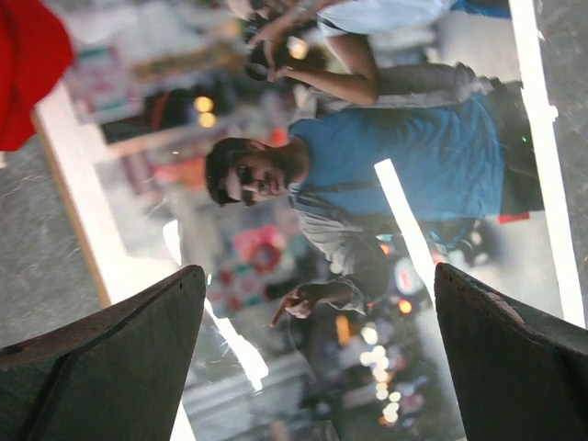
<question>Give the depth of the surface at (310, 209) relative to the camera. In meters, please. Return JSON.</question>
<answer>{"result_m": 0.242}</answer>
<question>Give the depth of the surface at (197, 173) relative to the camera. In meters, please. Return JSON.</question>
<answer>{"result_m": 0.231}</answer>
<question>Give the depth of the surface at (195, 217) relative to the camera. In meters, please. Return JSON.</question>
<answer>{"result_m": 0.234}</answer>
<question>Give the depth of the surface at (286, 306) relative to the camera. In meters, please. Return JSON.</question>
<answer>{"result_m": 0.247}</answer>
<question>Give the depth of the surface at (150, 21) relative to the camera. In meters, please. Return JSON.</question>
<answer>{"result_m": 0.218}</answer>
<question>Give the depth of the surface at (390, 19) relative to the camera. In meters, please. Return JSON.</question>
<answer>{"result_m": 0.233}</answer>
